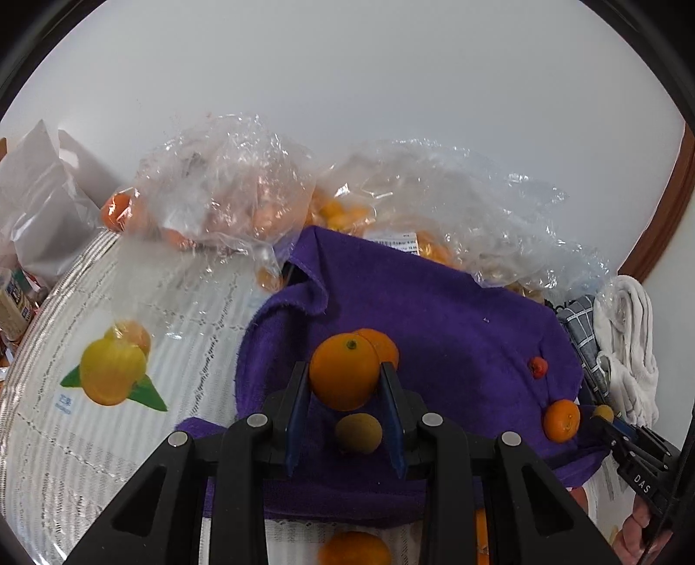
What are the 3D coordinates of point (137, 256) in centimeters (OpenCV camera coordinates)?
(-18.7, -4.0, 18.6)

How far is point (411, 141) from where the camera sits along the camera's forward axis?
0.258 m

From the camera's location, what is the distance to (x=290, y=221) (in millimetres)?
213

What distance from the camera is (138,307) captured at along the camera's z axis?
15.6 cm

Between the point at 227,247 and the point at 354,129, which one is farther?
the point at 354,129

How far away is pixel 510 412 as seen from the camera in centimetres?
18.4

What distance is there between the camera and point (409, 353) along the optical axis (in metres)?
0.200

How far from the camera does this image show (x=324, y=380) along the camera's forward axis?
4.16 inches

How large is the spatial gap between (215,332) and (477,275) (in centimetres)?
24.7

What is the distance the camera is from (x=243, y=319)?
0.597 feet

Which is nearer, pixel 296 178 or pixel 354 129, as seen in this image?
pixel 296 178

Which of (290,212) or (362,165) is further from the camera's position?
(362,165)

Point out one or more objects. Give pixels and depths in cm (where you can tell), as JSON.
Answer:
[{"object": "orange", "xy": [344, 372], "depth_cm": 10.5}, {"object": "dull yellow fruit", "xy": [359, 433], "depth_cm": 12.7}, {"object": "counter", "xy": [87, 456]}, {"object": "purple towel", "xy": [435, 304], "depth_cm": 25.0}]

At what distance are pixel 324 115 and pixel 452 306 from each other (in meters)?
0.249

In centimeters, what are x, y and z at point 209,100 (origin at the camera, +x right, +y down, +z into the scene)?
(-15.9, -23.7, 22.0)

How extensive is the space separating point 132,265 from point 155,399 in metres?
0.129

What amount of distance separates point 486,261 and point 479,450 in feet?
0.816

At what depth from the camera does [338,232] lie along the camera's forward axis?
23.0cm
